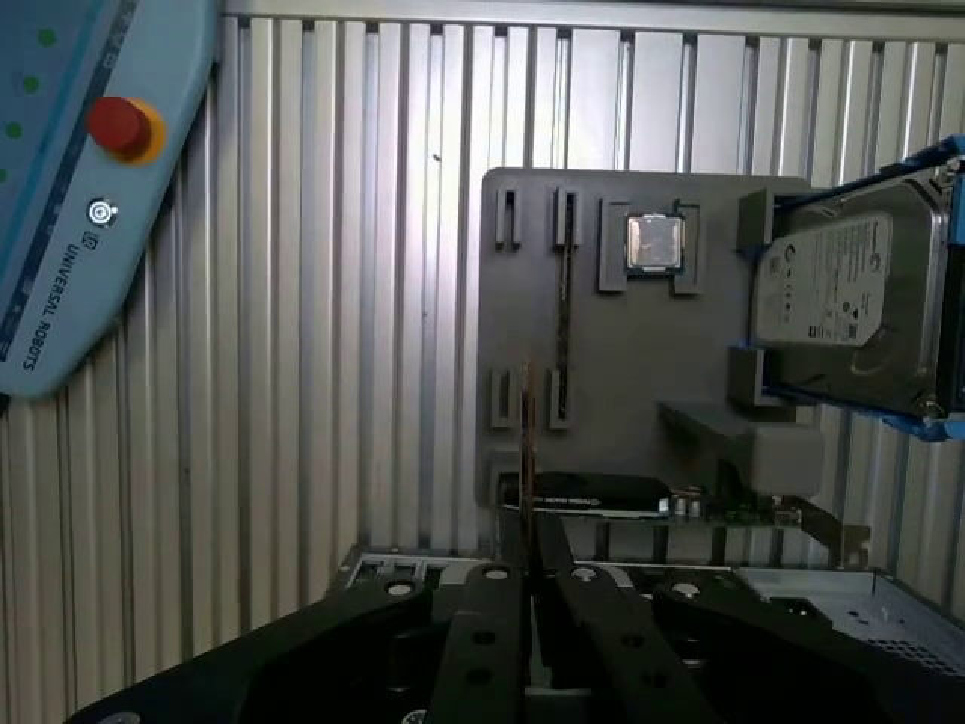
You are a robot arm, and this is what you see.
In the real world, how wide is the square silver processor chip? about 3.4 centimeters
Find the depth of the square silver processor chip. about 35.6 centimeters
